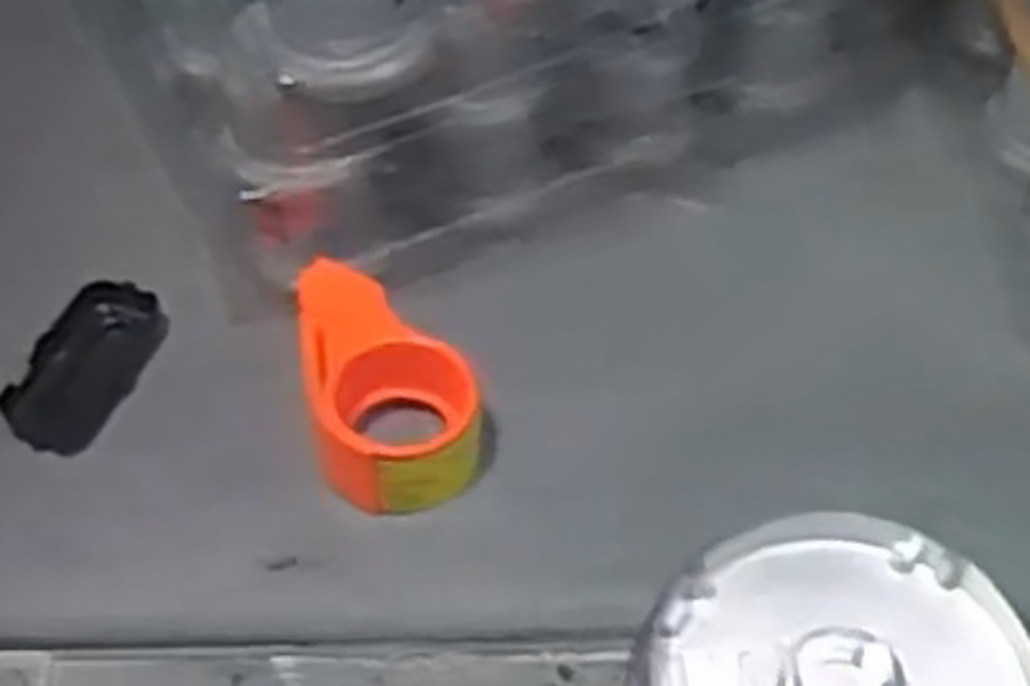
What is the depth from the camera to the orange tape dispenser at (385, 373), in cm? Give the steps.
Opposite edges: (340, 261), (397, 513)
Physical size across the view ≈ 14.3 cm
Size in pixels = √((397 - 340)² + (513 - 261)²) = 258 px
Focal length ≈ 1500 px
Depth = focal length · physical size / size in pixels = 1500 · 14.3 / 258 = 83.1 cm
